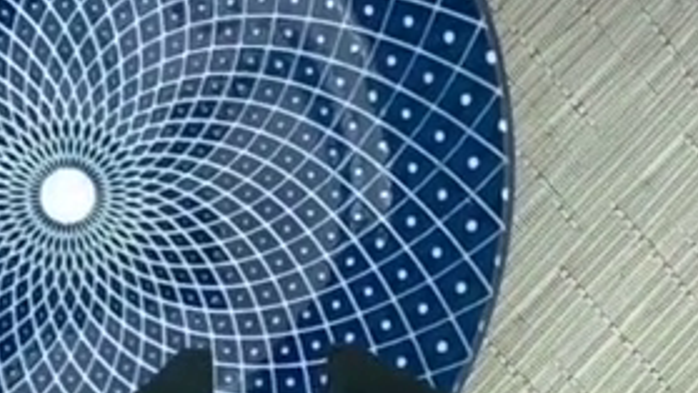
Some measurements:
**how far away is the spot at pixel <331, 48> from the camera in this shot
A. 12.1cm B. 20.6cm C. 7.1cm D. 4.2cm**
B.

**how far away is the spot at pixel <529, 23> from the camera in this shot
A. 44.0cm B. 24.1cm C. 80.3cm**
B.

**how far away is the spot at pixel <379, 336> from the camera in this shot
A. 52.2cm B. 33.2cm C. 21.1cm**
C.

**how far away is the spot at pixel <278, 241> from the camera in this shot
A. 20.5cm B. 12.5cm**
A.

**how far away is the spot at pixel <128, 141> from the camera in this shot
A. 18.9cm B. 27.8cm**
A.

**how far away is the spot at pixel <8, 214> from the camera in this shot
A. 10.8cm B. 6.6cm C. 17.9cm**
C.

